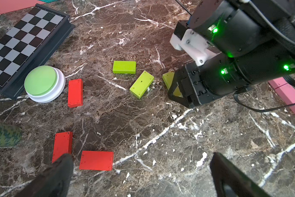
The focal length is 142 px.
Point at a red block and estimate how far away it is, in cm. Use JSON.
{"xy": [75, 92], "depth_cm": 33.0}
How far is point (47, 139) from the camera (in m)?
0.301
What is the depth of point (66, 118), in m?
0.320
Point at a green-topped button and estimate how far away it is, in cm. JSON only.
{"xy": [41, 80], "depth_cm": 32.4}
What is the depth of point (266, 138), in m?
0.293
